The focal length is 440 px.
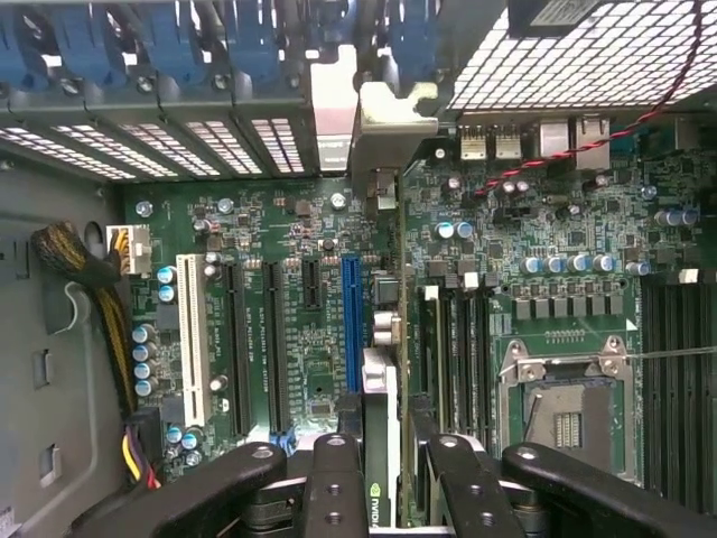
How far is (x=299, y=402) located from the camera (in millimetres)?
236

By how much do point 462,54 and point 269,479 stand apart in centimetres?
13.6

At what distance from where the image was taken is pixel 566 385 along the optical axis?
9.48 inches

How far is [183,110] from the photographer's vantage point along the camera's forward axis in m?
0.127

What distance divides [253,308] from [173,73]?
13.9 centimetres

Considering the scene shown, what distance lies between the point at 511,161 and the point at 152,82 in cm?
17.4

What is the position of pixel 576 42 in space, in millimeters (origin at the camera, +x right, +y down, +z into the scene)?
(69, -74, 138)

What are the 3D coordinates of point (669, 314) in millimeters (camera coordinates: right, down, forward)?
(173, 22, 241)

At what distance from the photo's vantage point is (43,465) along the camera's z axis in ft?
0.557

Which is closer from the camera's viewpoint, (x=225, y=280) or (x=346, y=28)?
(x=346, y=28)

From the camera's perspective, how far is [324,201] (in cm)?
23.4

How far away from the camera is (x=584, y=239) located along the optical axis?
242 mm

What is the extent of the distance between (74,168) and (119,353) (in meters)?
0.091

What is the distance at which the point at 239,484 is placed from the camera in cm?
9.0

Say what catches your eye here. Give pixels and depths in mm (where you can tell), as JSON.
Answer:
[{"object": "motherboard", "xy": [281, 223], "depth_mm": 234}, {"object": "gpu", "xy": [380, 421]}, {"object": "CPU socket", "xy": [566, 410], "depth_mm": 241}]

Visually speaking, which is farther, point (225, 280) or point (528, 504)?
point (225, 280)

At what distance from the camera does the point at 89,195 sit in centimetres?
20.9
